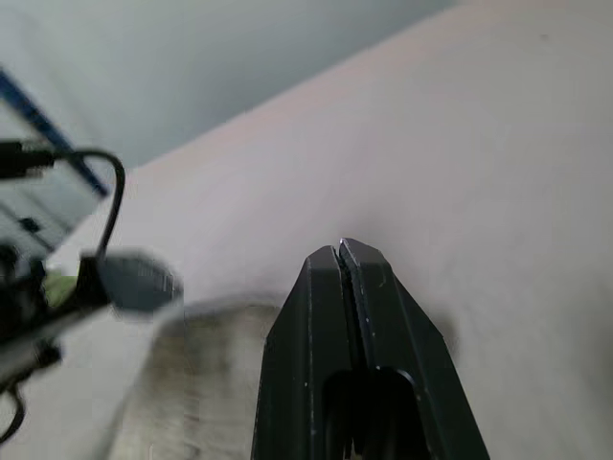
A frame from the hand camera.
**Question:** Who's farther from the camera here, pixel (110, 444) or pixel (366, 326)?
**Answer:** pixel (110, 444)

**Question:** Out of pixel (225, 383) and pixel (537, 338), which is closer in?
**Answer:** pixel (537, 338)

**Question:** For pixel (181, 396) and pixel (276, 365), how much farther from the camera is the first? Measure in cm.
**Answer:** 18.0 cm

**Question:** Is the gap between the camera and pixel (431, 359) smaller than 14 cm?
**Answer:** yes

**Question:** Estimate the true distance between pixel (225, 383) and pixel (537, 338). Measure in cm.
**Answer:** 17.1 cm

